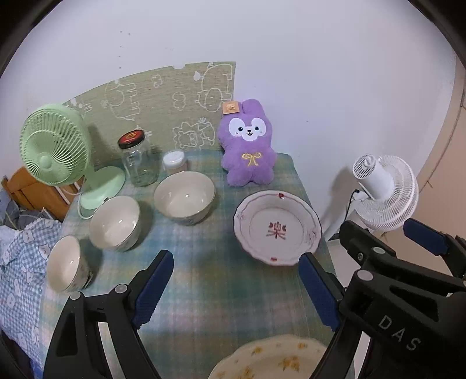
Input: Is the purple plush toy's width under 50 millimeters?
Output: Nope.
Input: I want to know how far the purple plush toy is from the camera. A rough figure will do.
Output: 390 millimeters.
